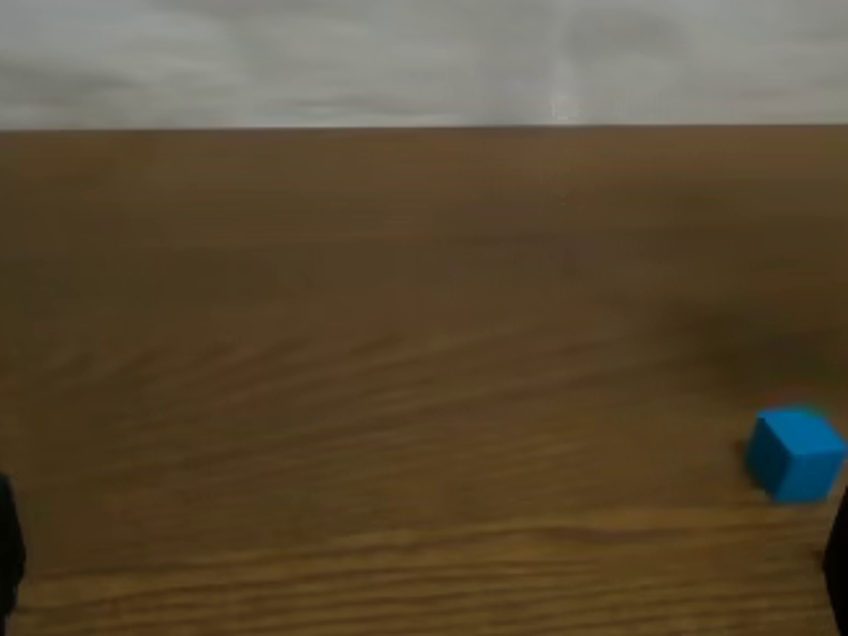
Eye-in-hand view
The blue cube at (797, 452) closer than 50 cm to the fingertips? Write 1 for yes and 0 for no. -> 1
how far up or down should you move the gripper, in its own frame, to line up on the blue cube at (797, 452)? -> down by 15.8 cm
